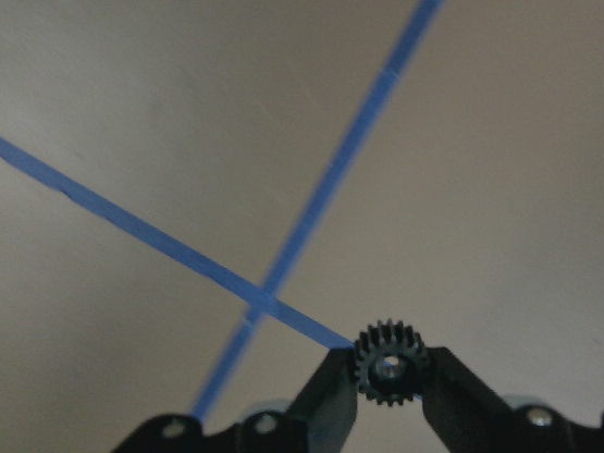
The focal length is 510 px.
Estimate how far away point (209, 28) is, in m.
0.253
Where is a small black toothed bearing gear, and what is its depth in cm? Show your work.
Position in the image: (390, 352)
Edge pixels: (391, 322), (391, 404)
Span in the image = 404 - 322 = 82 px
Actual span ≈ 2.2 cm
Depth = focal length · actual span / span in the image = 510 · 2.2 / 82 = 13.7 cm
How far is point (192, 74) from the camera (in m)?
0.256
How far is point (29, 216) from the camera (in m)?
0.266
